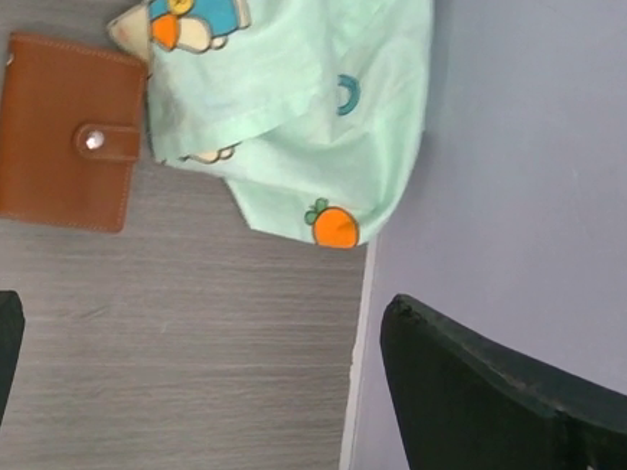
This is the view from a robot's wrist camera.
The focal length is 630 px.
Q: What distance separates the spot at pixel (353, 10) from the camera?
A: About 413 mm
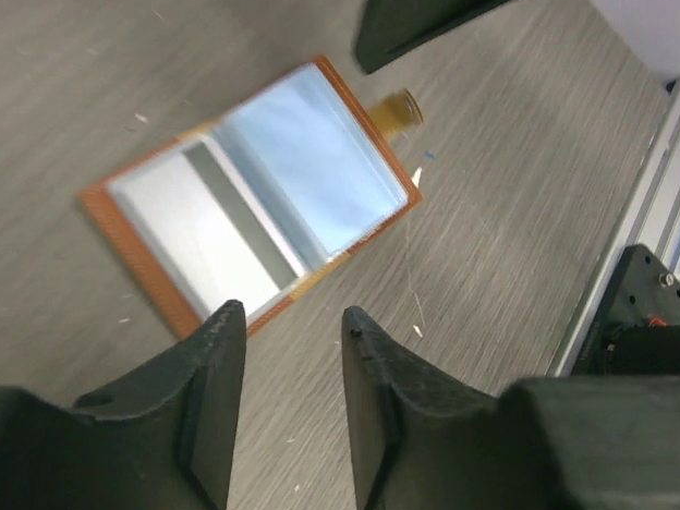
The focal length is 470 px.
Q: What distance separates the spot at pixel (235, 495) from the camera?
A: About 220 mm
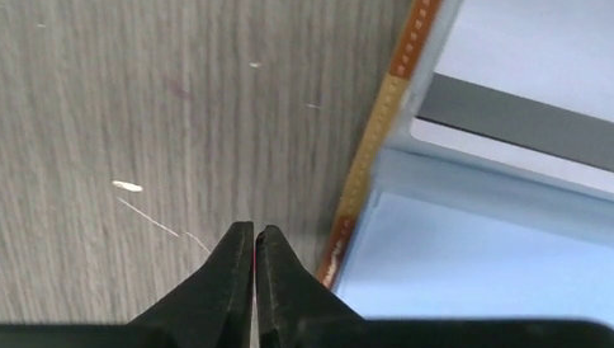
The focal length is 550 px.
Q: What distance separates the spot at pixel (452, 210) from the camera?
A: About 154 mm
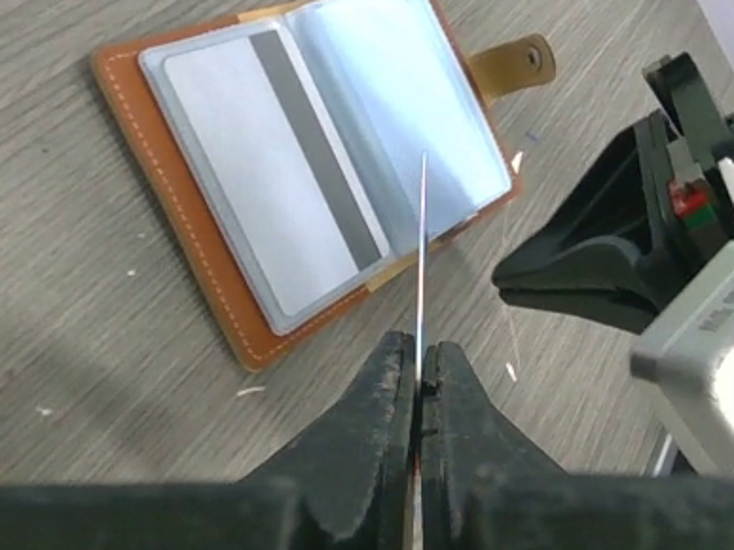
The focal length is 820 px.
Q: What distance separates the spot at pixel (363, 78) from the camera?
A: About 296 mm
